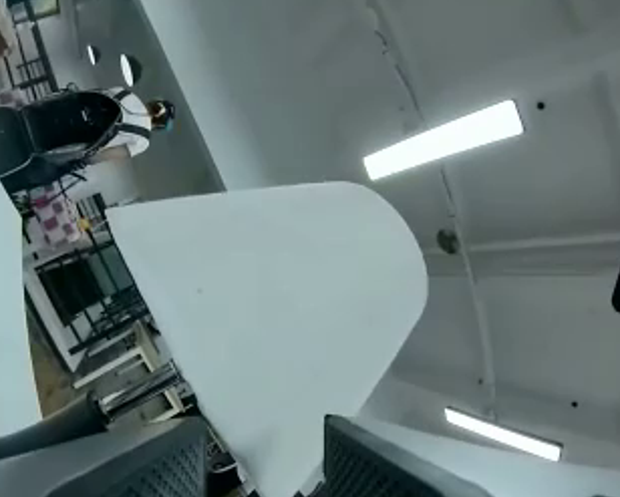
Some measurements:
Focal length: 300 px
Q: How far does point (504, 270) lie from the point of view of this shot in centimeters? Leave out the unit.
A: 246
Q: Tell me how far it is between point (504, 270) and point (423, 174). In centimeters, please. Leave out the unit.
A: 113
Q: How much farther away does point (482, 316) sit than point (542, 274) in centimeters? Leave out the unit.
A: 44
